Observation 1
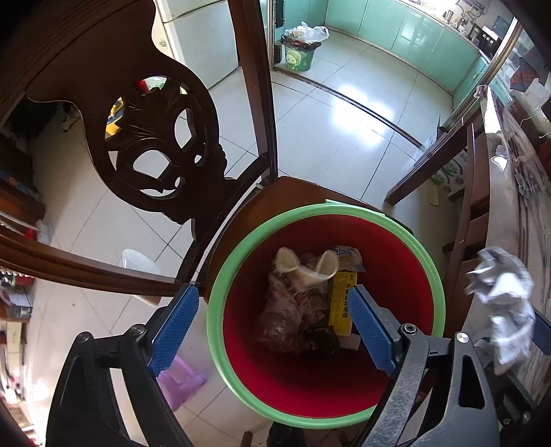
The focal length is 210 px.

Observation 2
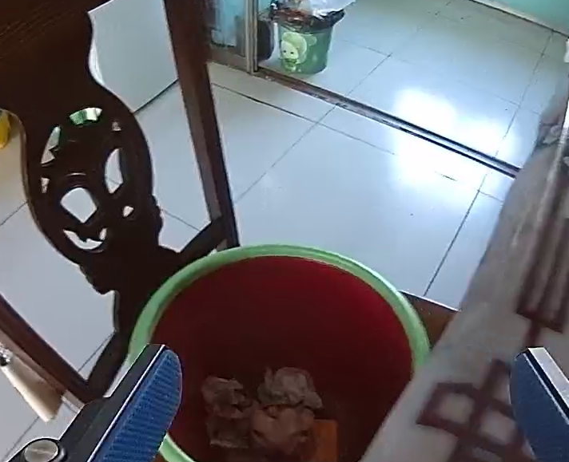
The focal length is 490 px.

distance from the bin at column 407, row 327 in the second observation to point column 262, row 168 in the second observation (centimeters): 116.9
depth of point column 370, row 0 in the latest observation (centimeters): 237.2
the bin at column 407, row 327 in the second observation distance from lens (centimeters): 40.3
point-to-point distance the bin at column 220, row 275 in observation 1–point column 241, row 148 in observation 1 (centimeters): 96.2
